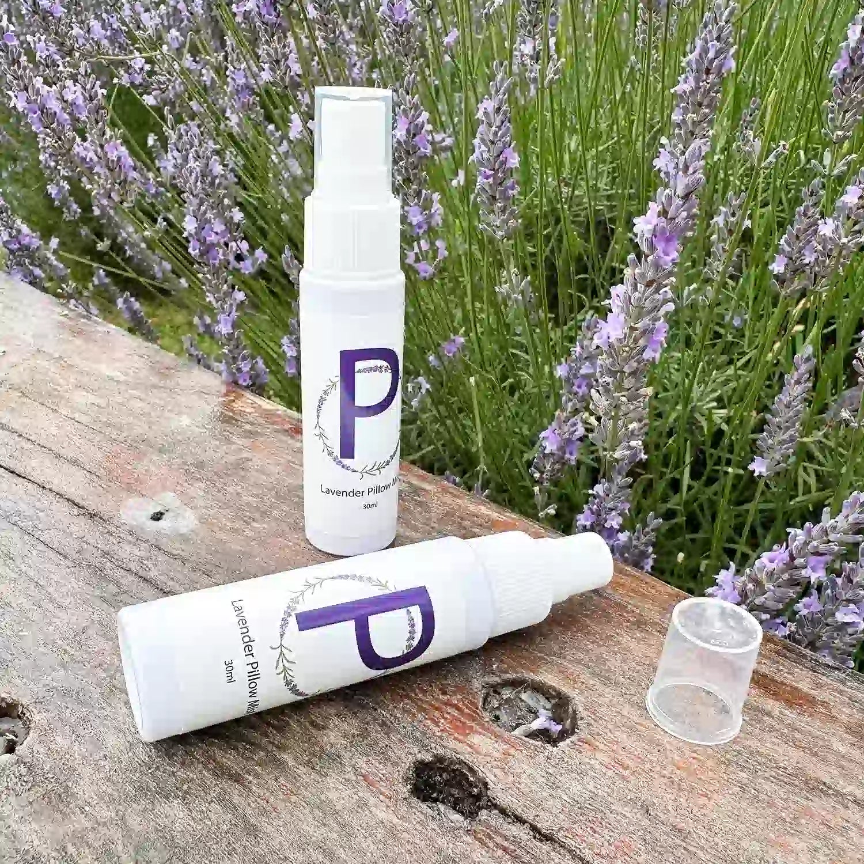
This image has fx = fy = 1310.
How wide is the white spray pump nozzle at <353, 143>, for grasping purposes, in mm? 17 mm
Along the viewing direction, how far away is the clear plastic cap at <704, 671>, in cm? 29.2 cm
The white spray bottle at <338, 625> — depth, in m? 0.284 m
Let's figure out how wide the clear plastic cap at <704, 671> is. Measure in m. 0.020 m
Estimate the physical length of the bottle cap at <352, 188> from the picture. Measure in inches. 1.7 in
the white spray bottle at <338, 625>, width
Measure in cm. 2.6 cm
